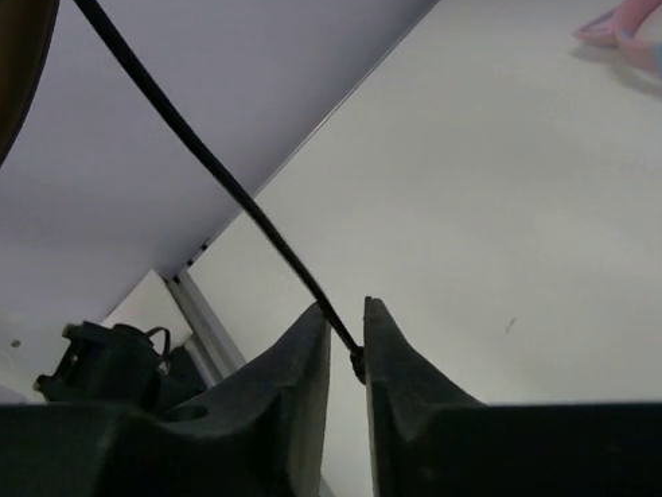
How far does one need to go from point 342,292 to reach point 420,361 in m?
0.43

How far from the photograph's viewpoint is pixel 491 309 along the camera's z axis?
0.41m

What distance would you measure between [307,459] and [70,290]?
72.8 centimetres

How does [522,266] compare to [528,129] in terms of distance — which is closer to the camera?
[522,266]

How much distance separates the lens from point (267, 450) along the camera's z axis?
0.06 meters

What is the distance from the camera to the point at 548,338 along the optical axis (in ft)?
1.23

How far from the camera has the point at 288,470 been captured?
7.7cm

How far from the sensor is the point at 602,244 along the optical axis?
38.9 centimetres

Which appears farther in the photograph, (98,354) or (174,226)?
(174,226)

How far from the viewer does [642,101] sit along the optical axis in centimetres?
44.0

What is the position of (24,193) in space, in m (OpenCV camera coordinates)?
(-0.372, -0.067, 0.667)

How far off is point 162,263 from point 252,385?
73.1cm

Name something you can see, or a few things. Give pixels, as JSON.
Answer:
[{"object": "thin black cable", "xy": [189, 139]}]

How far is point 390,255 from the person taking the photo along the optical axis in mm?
516

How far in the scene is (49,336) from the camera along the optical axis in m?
0.46

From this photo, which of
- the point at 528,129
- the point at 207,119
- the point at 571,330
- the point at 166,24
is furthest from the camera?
the point at 207,119

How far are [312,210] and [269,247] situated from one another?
6.8cm

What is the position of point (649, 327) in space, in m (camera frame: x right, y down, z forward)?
(0.209, 0.052, 0.335)
